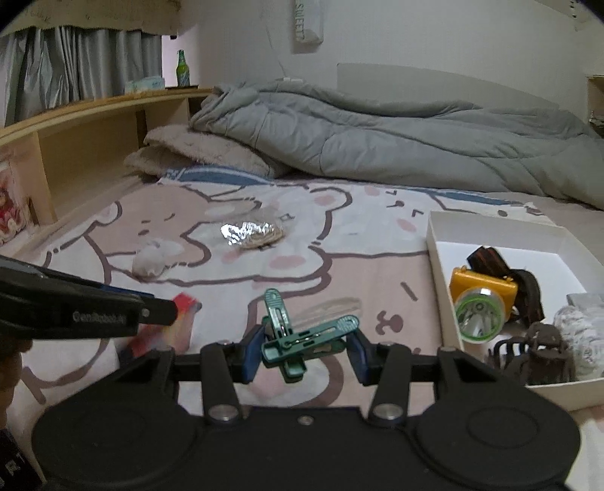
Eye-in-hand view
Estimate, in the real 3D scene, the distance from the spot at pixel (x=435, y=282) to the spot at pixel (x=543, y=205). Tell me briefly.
About 61.8 centimeters apart.
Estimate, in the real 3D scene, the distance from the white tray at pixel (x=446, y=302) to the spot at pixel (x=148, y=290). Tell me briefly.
About 34.4 centimeters apart.
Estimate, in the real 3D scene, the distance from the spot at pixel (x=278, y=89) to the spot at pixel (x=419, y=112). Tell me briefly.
About 54.2 centimeters apart.
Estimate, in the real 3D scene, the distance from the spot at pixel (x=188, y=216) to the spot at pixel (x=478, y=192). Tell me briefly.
About 75.2 centimeters apart.
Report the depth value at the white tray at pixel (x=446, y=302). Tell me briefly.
That's 23.5 centimeters.
